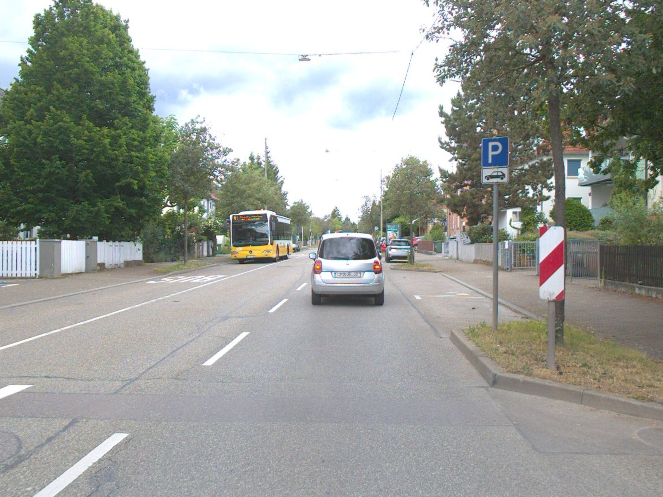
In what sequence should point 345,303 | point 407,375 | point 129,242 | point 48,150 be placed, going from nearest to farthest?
point 407,375 → point 345,303 → point 48,150 → point 129,242

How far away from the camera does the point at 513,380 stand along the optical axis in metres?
7.20

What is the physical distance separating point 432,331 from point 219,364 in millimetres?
3916

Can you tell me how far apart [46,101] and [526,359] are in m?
25.4

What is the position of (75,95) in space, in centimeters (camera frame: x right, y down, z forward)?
(-1042, -593, 2815)

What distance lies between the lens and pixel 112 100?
28.7 metres

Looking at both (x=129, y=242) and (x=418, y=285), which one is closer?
(x=418, y=285)

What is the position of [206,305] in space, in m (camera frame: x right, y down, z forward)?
(-2.73, 1.19, 15.17)

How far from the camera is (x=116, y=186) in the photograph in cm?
3019

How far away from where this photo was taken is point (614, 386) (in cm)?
667

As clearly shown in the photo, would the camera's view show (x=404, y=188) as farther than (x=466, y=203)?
No

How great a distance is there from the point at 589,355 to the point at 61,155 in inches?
1053

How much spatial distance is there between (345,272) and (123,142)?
1642 centimetres

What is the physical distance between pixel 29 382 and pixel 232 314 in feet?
20.9

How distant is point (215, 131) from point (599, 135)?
26944mm

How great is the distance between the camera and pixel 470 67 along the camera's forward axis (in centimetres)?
960

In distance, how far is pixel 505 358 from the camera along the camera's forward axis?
775cm

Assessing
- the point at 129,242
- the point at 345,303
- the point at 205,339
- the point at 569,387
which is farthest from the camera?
the point at 129,242

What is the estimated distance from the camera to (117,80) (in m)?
28.8

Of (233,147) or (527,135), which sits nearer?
(233,147)

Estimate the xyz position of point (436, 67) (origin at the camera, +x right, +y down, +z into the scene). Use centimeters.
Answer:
(144, -236, 952)

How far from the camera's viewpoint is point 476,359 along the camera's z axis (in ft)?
28.4

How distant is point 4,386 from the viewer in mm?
7172
